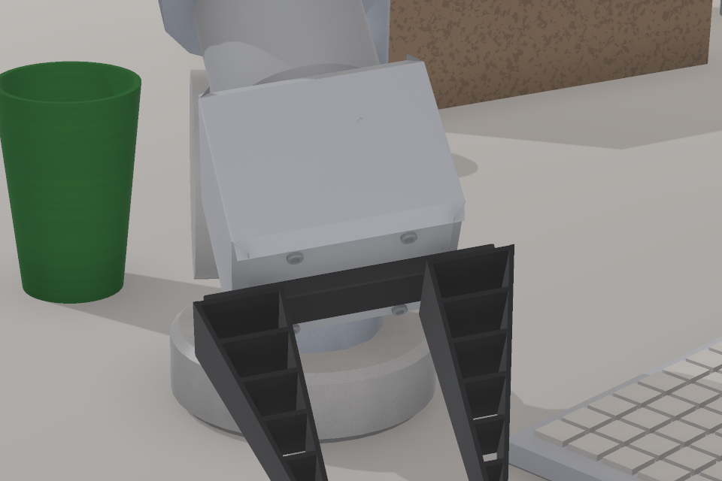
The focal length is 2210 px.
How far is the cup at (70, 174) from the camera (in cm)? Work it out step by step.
Real size ≈ 12.9 cm
Endpoints: (70, 62), (70, 303)
Size in pixels = 303 - 62 = 241 px
Depth = focal length * real size / size in pixels = 2210 * 12.9 / 241 = 118.3 cm
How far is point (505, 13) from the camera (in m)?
1.488
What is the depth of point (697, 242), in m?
1.254
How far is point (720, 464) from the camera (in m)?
0.951
